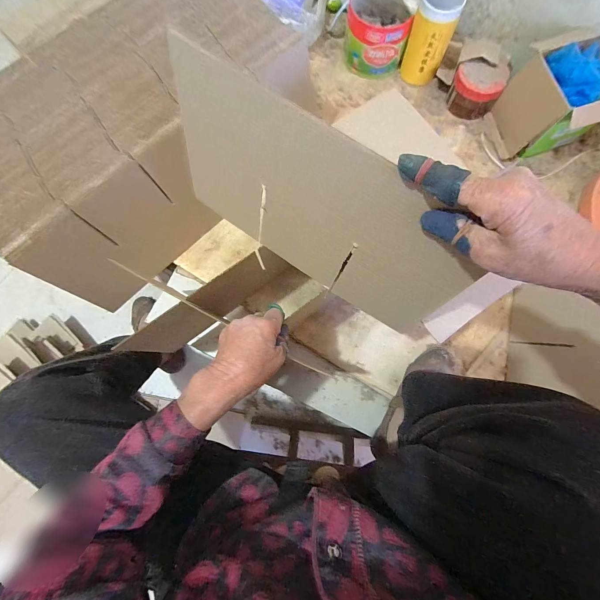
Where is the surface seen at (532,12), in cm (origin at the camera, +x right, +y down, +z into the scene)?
(41.7, -51.4, 52.1)

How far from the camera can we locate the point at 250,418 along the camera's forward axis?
695 mm

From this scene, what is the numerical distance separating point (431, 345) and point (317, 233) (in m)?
0.333

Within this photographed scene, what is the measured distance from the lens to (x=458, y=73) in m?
0.561

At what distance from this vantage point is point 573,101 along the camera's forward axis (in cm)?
48.0

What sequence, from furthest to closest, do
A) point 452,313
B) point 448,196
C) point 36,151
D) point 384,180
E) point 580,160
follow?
1. point 580,160
2. point 36,151
3. point 452,313
4. point 384,180
5. point 448,196

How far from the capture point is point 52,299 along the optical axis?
712 mm

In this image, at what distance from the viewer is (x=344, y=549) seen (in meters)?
0.219

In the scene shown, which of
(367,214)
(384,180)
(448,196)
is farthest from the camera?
(367,214)

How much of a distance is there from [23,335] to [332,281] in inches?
26.93

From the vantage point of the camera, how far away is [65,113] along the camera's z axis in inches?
16.41

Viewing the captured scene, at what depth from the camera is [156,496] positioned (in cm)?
26.5

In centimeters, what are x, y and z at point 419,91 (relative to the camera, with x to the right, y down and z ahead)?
(25.2, -44.0, 61.5)

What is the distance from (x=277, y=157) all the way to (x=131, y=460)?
0.304m

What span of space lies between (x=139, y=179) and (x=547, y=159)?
2.442 ft

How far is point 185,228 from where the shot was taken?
520 mm

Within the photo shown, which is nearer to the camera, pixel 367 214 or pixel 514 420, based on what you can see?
pixel 514 420

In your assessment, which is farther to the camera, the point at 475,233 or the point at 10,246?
the point at 10,246

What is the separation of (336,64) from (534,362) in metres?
0.710

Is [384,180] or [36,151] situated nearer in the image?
[384,180]

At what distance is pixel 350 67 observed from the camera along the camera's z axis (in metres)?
0.640

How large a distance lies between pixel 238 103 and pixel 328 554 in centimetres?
36.6

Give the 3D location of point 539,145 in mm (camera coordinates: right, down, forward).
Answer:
(457, -294, 552)
